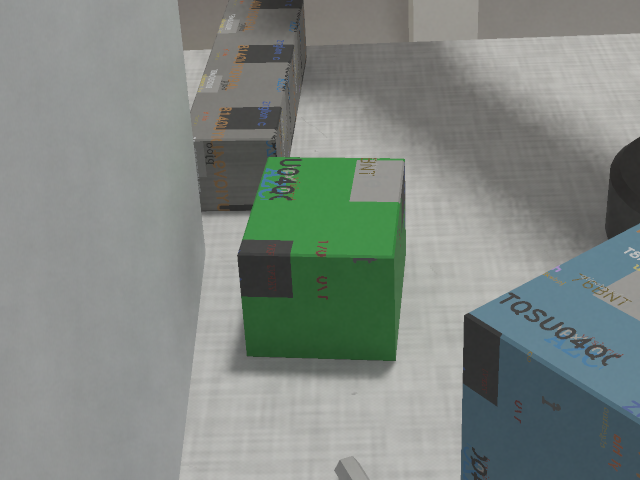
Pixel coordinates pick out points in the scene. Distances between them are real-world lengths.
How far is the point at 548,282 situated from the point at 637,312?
0.93 inches

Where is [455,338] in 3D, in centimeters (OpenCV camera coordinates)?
(5.5, 4.0, 49.3)

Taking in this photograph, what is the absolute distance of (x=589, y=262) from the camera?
31.1 centimetres

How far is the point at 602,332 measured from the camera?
0.935ft

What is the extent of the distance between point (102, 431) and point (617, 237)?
14.1cm

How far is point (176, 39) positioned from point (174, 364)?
13.5 centimetres

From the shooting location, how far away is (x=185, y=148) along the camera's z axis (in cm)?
49.8

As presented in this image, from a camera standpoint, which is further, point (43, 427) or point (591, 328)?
point (591, 328)

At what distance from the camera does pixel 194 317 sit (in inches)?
19.73

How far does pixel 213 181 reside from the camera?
0.581 meters

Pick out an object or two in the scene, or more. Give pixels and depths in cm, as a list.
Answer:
- box (247, 99): 60.6 cm

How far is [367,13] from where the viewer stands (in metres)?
2.589

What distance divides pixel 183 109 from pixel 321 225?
0.076m

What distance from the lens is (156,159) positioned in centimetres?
41.2

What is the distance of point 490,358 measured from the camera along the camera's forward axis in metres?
0.292

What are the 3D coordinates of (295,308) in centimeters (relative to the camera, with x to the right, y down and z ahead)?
(-1.0, 2.7, 47.3)

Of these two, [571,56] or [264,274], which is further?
[571,56]

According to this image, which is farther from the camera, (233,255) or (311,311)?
(233,255)
